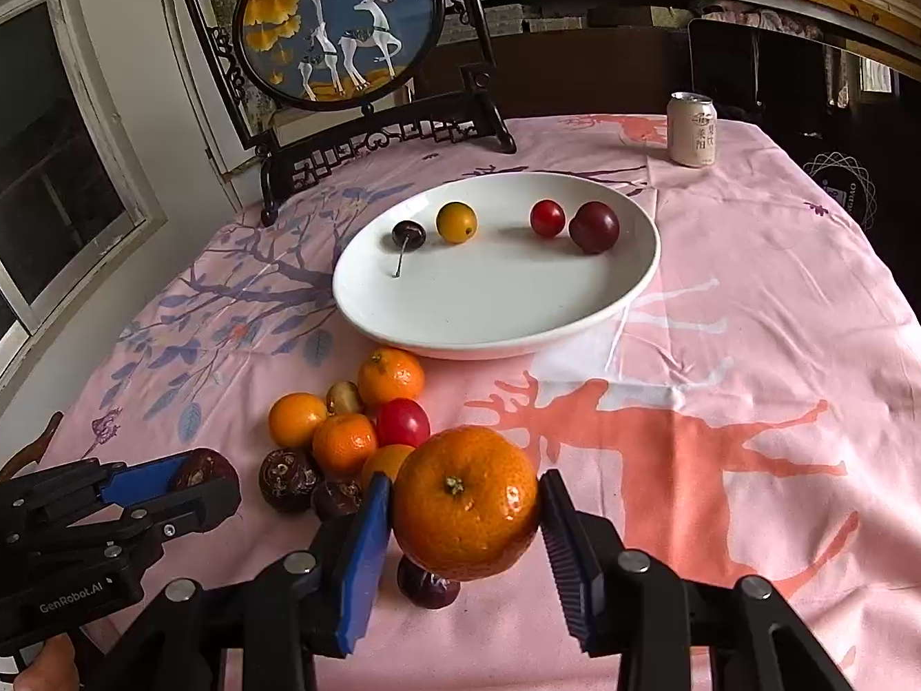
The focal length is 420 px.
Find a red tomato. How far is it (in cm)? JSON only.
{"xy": [399, 424], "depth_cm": 22.4}
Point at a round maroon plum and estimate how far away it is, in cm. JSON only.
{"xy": [595, 228], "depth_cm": 30.1}
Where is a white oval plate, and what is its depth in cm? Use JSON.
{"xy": [507, 293], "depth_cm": 31.1}
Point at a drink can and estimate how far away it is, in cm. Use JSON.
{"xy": [690, 113], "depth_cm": 38.0}
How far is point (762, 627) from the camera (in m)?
0.052
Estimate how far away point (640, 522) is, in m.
0.182
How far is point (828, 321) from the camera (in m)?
0.225
